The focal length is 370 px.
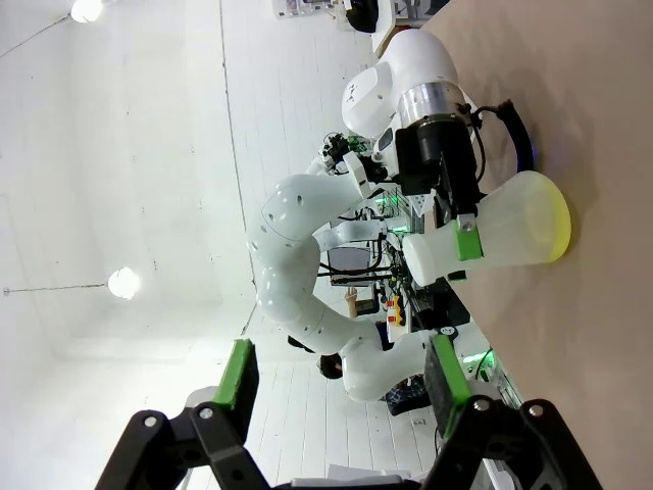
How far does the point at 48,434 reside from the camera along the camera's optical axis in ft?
7.764

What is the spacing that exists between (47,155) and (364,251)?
3.759 m

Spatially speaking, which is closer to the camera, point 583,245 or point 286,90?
point 583,245

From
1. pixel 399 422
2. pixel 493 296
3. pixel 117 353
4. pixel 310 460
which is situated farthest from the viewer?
pixel 117 353

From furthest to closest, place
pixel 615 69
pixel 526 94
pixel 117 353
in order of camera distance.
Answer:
pixel 117 353 > pixel 526 94 > pixel 615 69

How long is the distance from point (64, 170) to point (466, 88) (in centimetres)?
457.6

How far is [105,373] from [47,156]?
2562 mm

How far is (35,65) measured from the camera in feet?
9.288

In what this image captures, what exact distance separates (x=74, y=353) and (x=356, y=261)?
137.63 inches

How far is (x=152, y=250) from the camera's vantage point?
13.813ft

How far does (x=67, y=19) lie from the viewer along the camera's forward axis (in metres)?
3.036

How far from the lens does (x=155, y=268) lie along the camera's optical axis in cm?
429.0

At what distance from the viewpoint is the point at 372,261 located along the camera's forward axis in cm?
255.1

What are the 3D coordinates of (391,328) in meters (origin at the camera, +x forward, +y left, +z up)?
(2.213, -0.388, -0.463)

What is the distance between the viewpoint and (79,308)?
3868 mm

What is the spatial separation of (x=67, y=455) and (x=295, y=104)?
4246 mm

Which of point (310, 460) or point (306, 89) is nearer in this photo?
point (310, 460)

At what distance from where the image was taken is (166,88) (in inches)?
142.79

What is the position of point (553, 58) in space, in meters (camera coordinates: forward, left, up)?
(0.302, -0.241, 0.208)

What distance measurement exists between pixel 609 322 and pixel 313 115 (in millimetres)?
4094

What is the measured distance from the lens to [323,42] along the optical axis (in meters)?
3.746

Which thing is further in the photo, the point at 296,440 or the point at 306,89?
the point at 306,89

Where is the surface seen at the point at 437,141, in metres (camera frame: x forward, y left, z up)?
(0.369, -0.116, 0.119)
